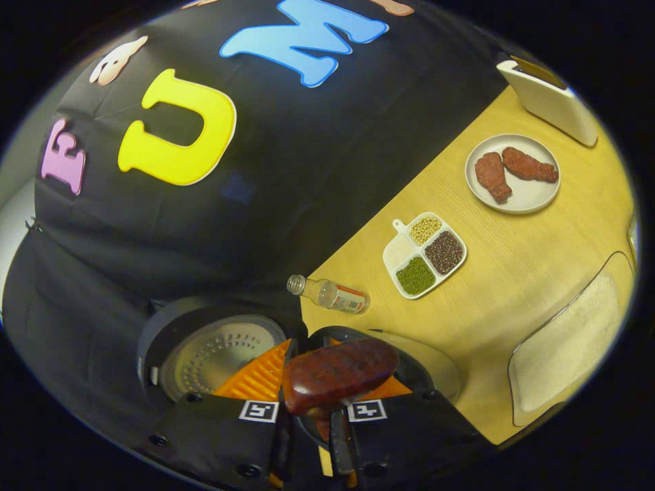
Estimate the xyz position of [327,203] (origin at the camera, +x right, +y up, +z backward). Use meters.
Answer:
(0.002, 0.126, -0.572)

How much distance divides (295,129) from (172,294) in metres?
0.74

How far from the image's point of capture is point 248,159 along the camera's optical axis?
1.492 feet

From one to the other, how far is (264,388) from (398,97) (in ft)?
2.02

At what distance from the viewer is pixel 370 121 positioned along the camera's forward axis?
17.13 inches

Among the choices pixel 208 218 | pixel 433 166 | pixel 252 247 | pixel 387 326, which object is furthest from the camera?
pixel 252 247

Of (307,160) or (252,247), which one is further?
(252,247)

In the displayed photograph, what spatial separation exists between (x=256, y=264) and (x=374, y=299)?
0.38m

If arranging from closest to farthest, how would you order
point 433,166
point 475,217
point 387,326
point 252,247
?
point 475,217, point 387,326, point 433,166, point 252,247

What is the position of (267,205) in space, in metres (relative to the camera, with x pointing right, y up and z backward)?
(-0.156, 0.119, -0.547)

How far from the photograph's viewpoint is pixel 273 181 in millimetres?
506

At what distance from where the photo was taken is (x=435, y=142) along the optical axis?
0.48 meters

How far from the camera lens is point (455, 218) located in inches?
14.94

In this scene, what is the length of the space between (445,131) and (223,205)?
2.131 feet

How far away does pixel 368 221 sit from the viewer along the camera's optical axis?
1.964ft

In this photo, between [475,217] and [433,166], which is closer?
[475,217]

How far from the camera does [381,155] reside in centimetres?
49.9

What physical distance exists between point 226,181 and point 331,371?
1.768ft

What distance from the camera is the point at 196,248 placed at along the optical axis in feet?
1.89

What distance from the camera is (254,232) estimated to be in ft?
1.94

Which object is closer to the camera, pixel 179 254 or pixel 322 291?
pixel 322 291

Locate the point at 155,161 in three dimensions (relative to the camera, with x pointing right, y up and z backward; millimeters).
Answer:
(-409, 239, -367)

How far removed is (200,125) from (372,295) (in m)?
0.59
